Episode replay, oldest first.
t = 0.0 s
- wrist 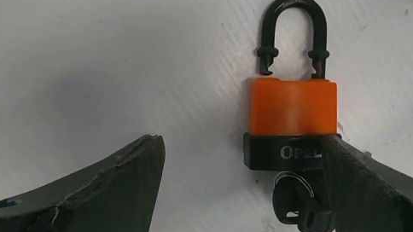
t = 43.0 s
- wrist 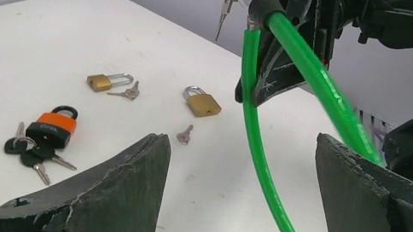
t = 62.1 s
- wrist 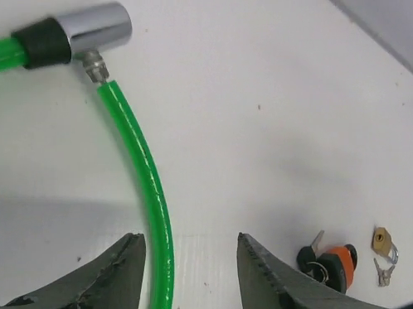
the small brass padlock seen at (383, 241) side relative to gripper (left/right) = right
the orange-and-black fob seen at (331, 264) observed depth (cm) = 30.2
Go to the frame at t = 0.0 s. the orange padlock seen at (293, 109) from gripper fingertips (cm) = 2.8
